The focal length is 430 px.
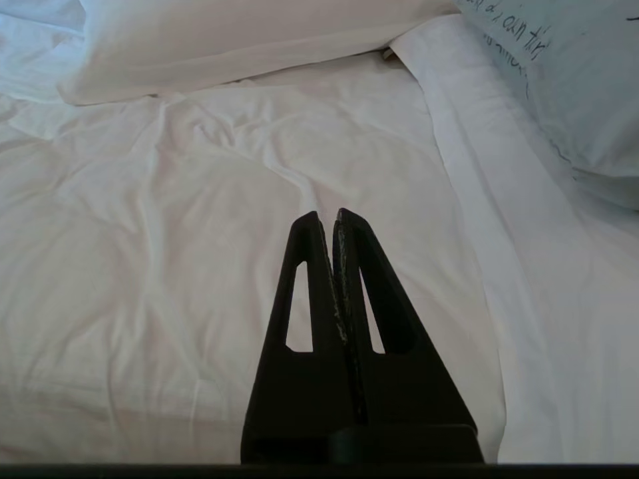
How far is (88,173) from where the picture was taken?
0.471m

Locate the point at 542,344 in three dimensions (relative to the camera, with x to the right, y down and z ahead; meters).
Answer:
(0.162, 0.077, 0.319)

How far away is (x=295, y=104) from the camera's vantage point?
665mm

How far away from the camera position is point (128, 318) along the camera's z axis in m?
0.336

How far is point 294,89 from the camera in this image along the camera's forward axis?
27.63 inches

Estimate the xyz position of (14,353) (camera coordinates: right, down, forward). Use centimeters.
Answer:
(-23.4, 8.7, 31.5)

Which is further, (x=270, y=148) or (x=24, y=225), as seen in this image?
(x=270, y=148)

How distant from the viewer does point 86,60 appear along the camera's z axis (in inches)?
23.05

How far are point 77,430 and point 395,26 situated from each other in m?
0.777

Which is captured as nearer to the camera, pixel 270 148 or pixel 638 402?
pixel 638 402

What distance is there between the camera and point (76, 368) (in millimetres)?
314

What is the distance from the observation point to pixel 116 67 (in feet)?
1.964

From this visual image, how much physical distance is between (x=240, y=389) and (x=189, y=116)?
42.1cm

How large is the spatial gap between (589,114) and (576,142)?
0.029m

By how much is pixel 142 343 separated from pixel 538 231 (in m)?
0.341

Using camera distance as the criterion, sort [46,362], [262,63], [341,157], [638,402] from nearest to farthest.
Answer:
[638,402] → [46,362] → [341,157] → [262,63]

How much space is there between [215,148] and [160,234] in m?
0.177

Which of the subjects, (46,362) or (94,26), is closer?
(46,362)

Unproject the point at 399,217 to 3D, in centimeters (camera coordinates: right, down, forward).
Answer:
(8.5, -2.3, 46.1)

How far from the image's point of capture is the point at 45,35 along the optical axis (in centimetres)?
78.5

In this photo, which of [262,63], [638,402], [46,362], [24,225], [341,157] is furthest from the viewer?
[262,63]

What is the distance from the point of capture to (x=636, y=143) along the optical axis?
26.8 centimetres
